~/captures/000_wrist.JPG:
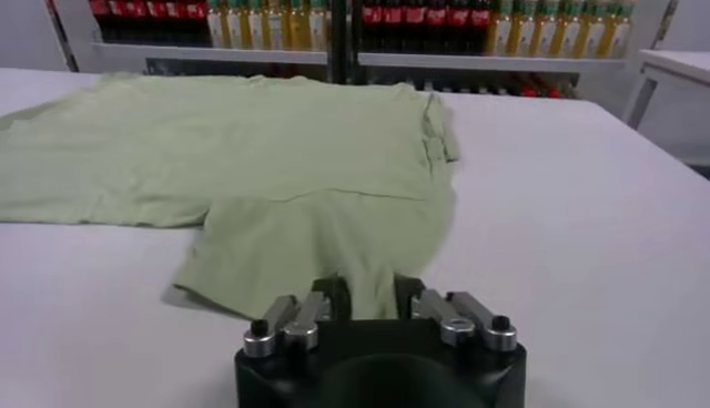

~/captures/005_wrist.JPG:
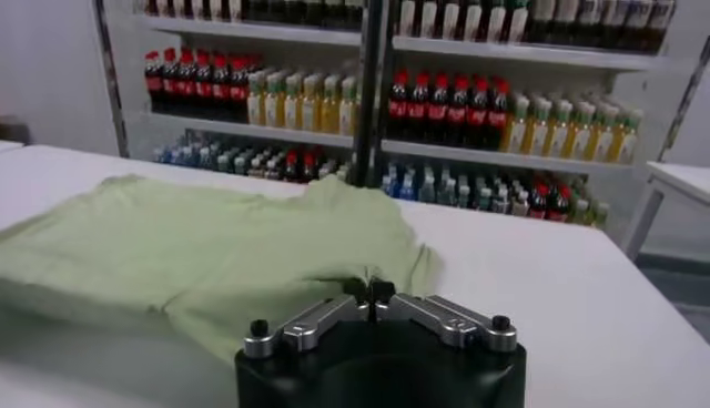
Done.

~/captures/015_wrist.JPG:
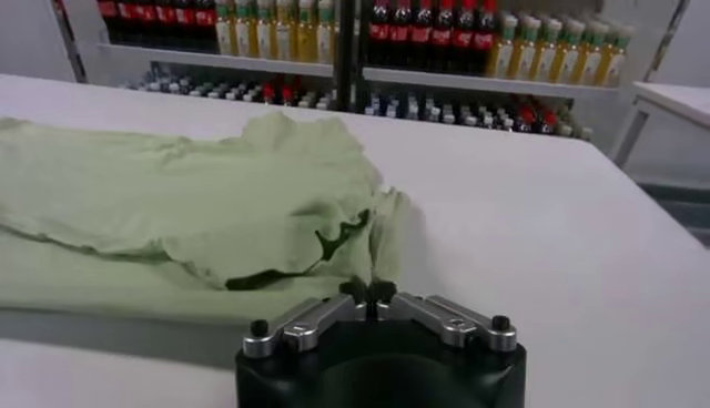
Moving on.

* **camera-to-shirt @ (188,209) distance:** 36.9 centimetres
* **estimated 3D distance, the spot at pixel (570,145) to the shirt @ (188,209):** 59.1 centimetres
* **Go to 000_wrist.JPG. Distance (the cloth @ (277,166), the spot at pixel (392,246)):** 17.2 centimetres
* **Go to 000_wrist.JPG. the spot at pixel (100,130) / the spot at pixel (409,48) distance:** 104.1 centimetres
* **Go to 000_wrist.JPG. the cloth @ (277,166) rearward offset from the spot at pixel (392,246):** 10.7 centimetres
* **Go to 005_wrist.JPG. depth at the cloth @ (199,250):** 48.1 centimetres
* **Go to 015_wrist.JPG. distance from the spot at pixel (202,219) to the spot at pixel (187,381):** 16.6 centimetres
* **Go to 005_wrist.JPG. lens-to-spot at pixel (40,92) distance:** 222.5 centimetres
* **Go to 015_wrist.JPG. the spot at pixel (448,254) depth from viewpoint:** 36.1 centimetres
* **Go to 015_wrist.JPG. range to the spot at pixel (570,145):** 61.3 centimetres
